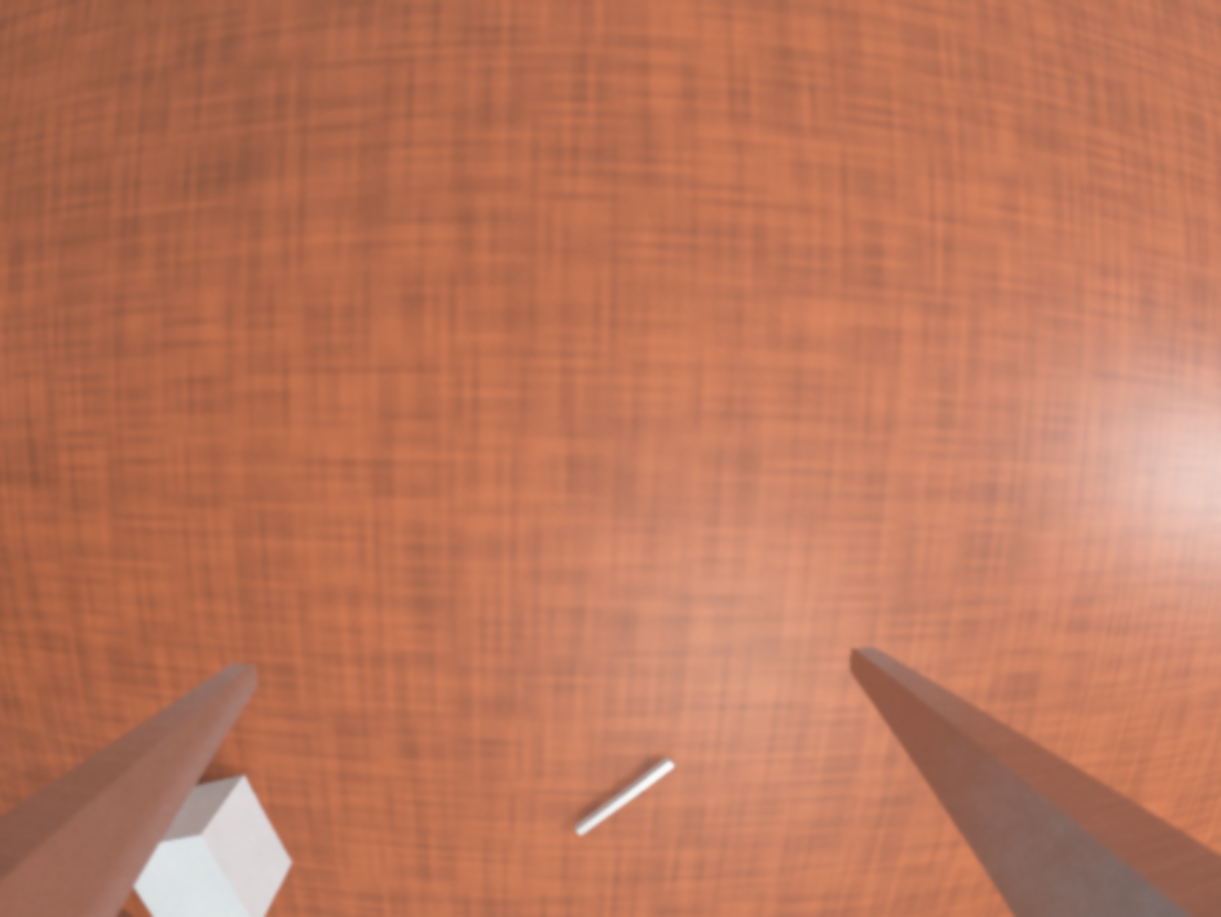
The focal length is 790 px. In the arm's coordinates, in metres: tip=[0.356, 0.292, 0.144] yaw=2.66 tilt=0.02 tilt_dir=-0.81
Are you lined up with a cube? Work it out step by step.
Cube: pixel (215, 863)
Going straight down, the gripper lands at: (557, 524)
Gap right in the picture: about -0.119 m
Gap up in the picture: about -0.109 m
Picture right, in the arm's axes = (cos(yaw), sin(yaw)) = (cos(2.66), sin(2.66)) = (-0.886, 0.463)
Picture up, in the arm's axes = (-sin(yaw), cos(yaw)) = (-0.463, -0.886)
Move = gap right * picture right + gap up * picture up = -0.119 * (-0.886, 0.463) + (-0.109) * (-0.463, -0.886) = (0.156, 0.041) m
Target = tip + move = (0.356, 0.292) + (0.156, 0.041) = (0.512, 0.333) m
Length of the move = sqrt(0.156^2 + 0.041^2) = 0.161 m
Lined up (within 0.02 m)? 0.161 >= 0.02, so no
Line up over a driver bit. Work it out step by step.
Driver bit: pixel (624, 796)
Going straight down, the gripper lands at: (557, 524)
Gap right in the picture: about 0.023 m
Gap up in the picture: about -0.100 m
Picture right, in the arm's axes = (cos(yaw), sin(yaw)) = (cos(2.66), sin(2.66)) = (-0.886, 0.463)
Picture up, in the arm's axes = (-sin(yaw), cos(yaw)) = (-0.463, -0.886)
Move = gap right * picture right + gap up * picture up = 0.023 * (-0.886, 0.463) + (-0.100) * (-0.463, -0.886) = (0.026, 0.099) m
Target = tip + move = (0.356, 0.292) + (0.026, 0.099) = (0.382, 0.391) m
Length of the move = sqrt(0.026^2 + 0.099^2) = 0.102 m
Lined up already (within 0.02 m)? 0.102 >= 0.02, so no
